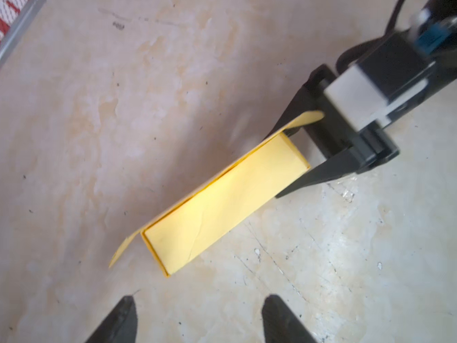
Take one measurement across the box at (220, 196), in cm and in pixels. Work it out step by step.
Physical span ≈ 4.2 cm
Edges: (209, 180), (239, 223)
Span in the image = √((239 − 209)² + (223 − 180)²) = 52 px
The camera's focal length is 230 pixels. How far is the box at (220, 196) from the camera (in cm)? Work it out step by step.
Depth = focal length × physical span ÷ span in the image = 230 × 4.2 ÷ 52 = 18.6 cm
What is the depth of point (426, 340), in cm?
25.1
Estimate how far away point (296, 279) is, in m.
0.272
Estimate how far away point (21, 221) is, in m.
0.304
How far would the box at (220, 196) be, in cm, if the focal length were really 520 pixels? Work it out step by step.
Depth = focal length × physical span ÷ span in the image = 520 × 4.2 ÷ 52 = 42.0 cm
